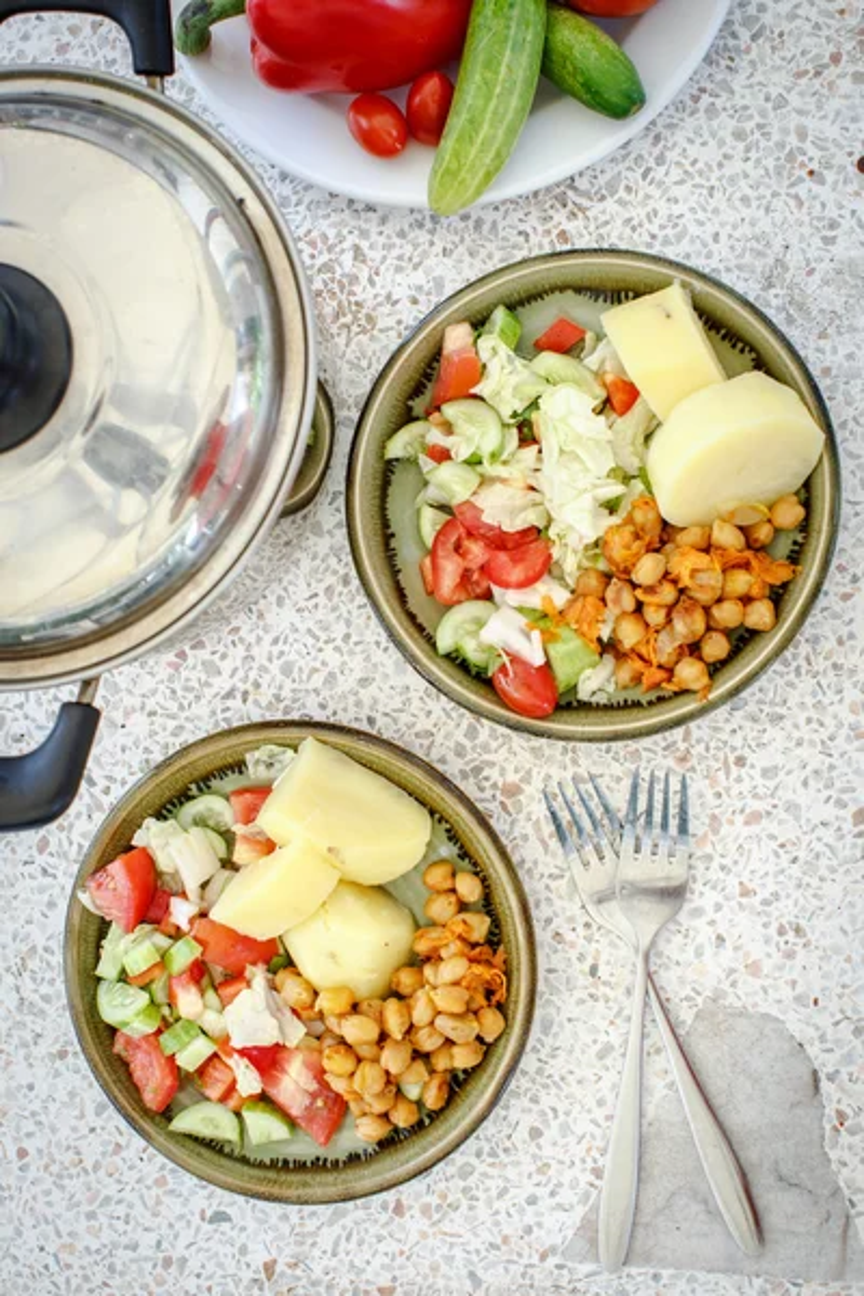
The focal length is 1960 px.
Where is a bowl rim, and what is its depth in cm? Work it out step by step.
Location: (597, 716)
Edge pixels: (519, 262), (636, 737)
Size in pixels = sqrt((636 - 519)**2 + (737 - 262)**2) = 489 px
Actual size ~ 18.6 cm
Depth = focal length * actual size / size in pixels = 1960 * 18.6 / 489 = 74.6 cm
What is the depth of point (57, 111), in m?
0.632
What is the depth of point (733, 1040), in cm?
77.8
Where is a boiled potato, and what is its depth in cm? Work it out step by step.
Location: (733, 450)
Edge pixels: (655, 489), (808, 411)
Size in pixels = sqrt((808 - 655)**2 + (489 - 411)**2) = 172 px
Actual size ~ 6.3 cm
Depth = focal length * actual size / size in pixels = 1960 * 6.3 / 172 = 71.8 cm
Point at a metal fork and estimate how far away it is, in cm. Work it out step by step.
Location: (610, 914)
Edge pixels: (575, 785), (748, 1251)
Size in pixels = sqrt((748 - 575)**2 + (1251 - 785)**2) = 497 px
Actual size ~ 19.6 cm
Depth = focal length * actual size / size in pixels = 1960 * 19.6 / 497 = 77.3 cm
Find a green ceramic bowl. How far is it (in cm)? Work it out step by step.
Location: (413, 381)
Edge pixels: (379, 610), (789, 346)
Size in pixels = sqrt((789 - 379)**2 + (610 - 346)**2) = 488 px
Actual size ~ 18.7 cm
Depth = focal length * actual size / size in pixels = 1960 * 18.7 / 488 = 75.1 cm
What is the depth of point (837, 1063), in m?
0.777
